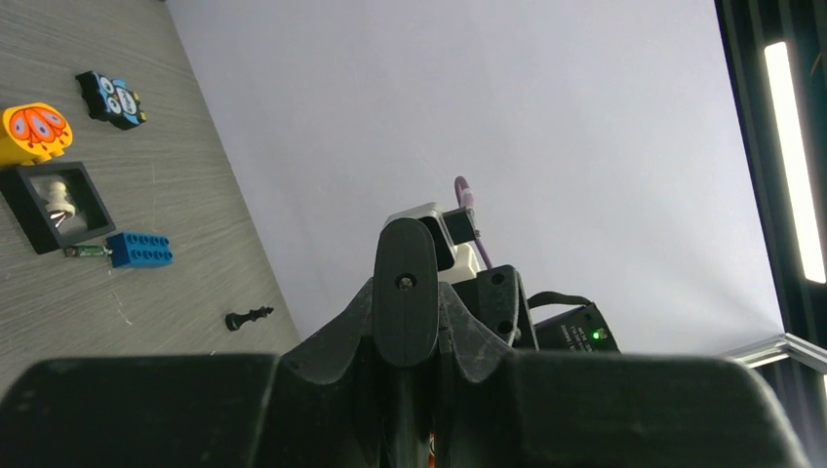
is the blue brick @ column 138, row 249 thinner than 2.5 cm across No.
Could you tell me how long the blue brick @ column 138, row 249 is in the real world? Best guess, 6.0 cm.
